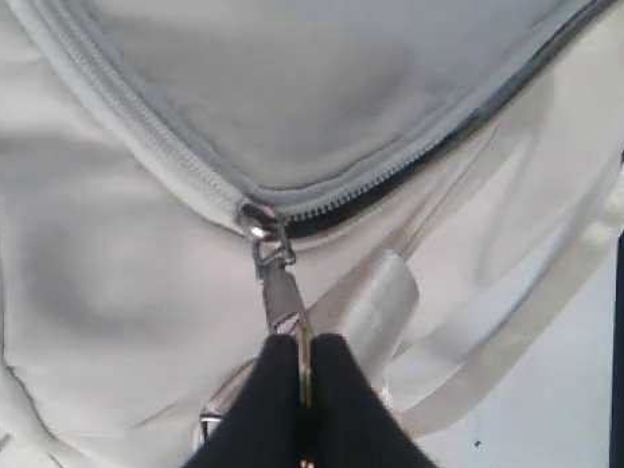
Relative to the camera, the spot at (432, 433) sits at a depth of 0.35 metres.
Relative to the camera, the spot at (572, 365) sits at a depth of 0.38 metres.
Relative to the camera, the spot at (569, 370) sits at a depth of 0.38 metres.
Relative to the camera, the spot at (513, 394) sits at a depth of 0.37 metres.
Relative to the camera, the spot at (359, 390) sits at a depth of 0.10 metres.
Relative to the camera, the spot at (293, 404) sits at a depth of 0.09 metres.
